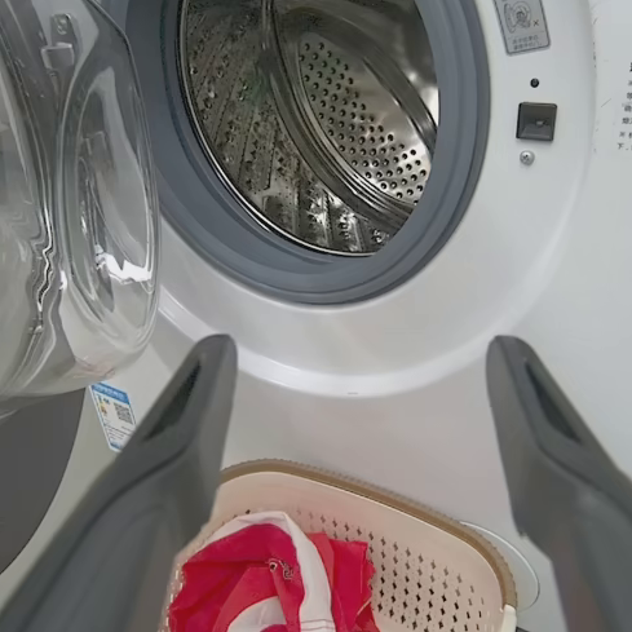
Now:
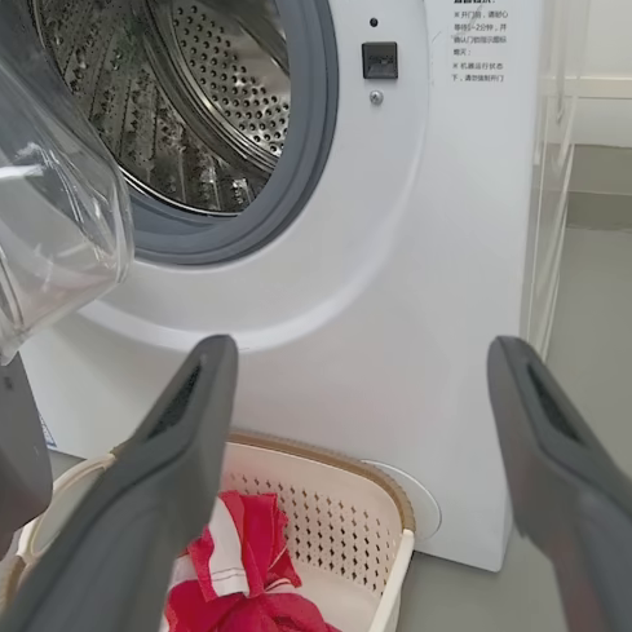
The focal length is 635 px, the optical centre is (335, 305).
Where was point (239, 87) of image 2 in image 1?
[357, 123]
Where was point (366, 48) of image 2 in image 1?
[523, 107]
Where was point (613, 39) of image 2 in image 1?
out of view
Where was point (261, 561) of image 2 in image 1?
[348, 613]
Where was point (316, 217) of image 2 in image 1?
[444, 270]
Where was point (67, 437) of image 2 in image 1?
hidden
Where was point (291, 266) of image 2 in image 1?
[411, 316]
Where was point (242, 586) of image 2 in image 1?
out of view
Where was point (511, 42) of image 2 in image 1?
out of view
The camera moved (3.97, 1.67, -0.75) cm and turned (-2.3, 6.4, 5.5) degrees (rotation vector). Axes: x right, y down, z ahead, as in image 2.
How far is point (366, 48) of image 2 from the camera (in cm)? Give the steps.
Match in image 1: (523, 107)
Lens distortion: small
Corrected for the turn = (523, 107) rotated by (2.3, -6.4, -5.5) degrees = (430, 70)
Disparity in x = 430 − 366 = 64 px
Pixels from centre = 430 − 335 = 95 px
Depth = (focal length × move right − pixels from centre × move ahead) / disparity = (635 × 3.97 − 95 × (-0.75)) / 64 = (2520.95 − (-71.25)) / 64 = 2592.2 / 64 = 40.5 cm
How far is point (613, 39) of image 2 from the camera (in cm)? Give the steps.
Match in image 1: out of view, so can't triangulate
Depth ≈ 127.8 cm
